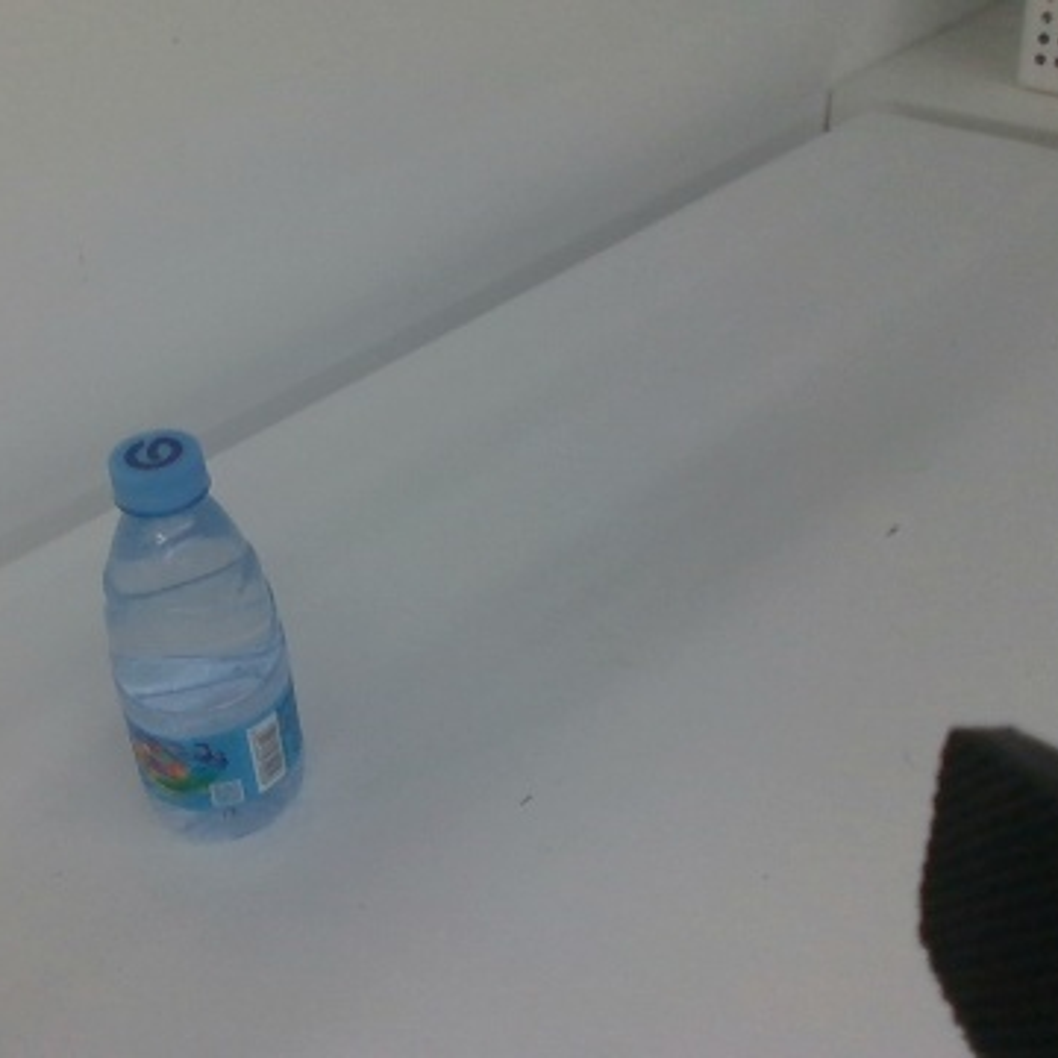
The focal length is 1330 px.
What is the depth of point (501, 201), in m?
0.85
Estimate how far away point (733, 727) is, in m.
0.54
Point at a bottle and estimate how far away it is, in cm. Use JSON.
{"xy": [195, 648], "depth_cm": 45.9}
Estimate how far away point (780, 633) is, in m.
0.58
